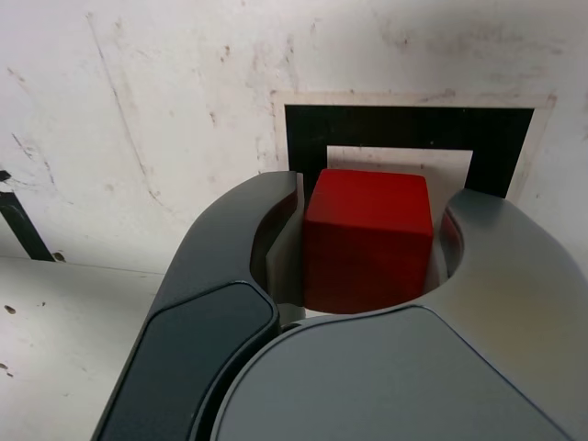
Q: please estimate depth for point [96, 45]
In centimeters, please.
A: Around 15.2 cm.
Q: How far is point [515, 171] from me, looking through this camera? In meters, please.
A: I'd estimate 0.151 m.
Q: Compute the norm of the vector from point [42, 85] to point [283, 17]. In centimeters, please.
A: 12.1 cm
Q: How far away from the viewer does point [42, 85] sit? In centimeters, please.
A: It's 16.8 cm away.
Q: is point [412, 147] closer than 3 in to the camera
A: nope
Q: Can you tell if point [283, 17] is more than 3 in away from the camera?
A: yep
